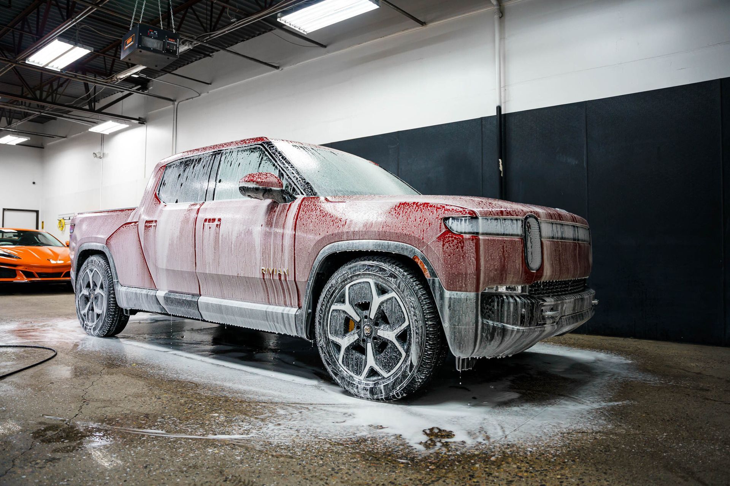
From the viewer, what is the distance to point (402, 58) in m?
8.19

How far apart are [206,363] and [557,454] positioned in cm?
271

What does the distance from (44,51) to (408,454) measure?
37.2 ft

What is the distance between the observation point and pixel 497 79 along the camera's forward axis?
692 centimetres

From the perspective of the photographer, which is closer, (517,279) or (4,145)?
(517,279)

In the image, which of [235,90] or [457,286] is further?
[235,90]

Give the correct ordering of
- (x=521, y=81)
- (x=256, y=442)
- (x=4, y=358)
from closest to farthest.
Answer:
(x=256, y=442) < (x=4, y=358) < (x=521, y=81)

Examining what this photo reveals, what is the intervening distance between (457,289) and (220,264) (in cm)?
187

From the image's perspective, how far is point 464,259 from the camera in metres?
2.51

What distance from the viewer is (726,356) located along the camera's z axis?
14.9 feet

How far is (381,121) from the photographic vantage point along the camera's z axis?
332 inches

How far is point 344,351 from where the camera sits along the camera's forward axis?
2.92m

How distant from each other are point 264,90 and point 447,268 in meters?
9.06

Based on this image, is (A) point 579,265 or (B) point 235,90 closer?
(A) point 579,265

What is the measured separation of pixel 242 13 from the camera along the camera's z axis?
8.91 metres

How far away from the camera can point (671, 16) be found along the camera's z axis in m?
5.66

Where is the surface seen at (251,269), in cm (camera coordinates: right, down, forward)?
(-78, 18, 339)

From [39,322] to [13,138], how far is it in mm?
15302

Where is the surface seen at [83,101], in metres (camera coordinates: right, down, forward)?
(-9.32, -4.70, 16.34)

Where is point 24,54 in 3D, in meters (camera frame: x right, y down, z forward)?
(-7.13, -3.96, 10.34)

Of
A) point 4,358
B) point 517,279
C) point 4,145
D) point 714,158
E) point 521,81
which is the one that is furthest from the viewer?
point 4,145

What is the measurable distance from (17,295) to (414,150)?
815 centimetres

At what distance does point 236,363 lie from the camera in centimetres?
386
